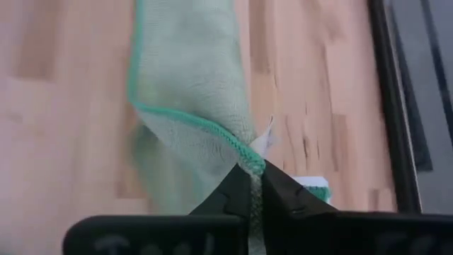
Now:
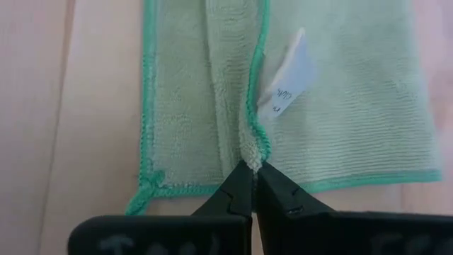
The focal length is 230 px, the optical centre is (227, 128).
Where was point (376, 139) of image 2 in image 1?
hidden
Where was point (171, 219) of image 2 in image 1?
on the gripper
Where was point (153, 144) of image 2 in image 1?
hidden
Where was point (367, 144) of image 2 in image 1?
hidden
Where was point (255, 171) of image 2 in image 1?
on the gripper
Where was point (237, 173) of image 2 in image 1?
on the gripper
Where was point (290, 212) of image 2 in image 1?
on the gripper
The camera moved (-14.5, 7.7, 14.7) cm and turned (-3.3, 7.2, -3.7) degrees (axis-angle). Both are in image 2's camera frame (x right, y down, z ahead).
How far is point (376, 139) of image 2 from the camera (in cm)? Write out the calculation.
Match in image 1: hidden, so can't triangulate
Estimated depth ≈ 14.5 cm
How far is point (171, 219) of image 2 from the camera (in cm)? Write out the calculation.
Match in image 1: it moves with the camera, so can't triangulate
Estimated depth ≈ 3.5 cm
